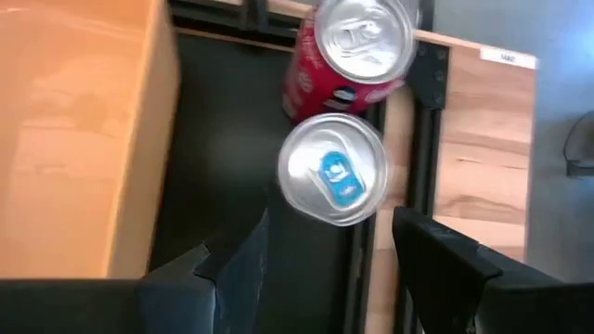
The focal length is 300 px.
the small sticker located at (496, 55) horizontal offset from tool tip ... right 19.5 cm
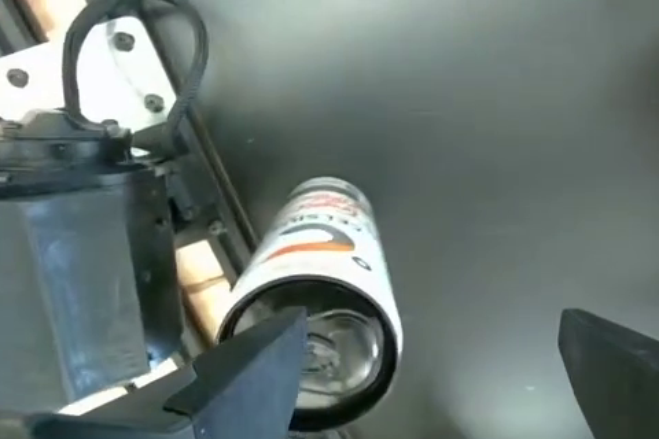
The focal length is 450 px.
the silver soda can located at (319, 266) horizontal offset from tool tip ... left 3.2 cm
